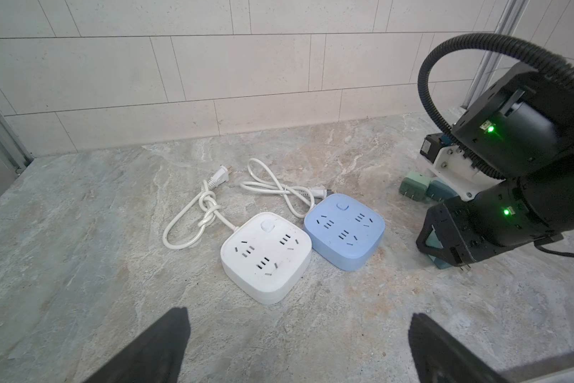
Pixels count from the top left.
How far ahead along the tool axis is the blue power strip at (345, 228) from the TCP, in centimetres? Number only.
20.6
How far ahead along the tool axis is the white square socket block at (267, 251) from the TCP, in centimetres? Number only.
17.0
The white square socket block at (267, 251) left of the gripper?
Yes
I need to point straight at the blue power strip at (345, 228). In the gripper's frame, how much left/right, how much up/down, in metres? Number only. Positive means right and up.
(0.067, -0.115)
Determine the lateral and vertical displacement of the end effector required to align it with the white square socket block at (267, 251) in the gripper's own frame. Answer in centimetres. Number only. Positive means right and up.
(-3.8, -11.8)
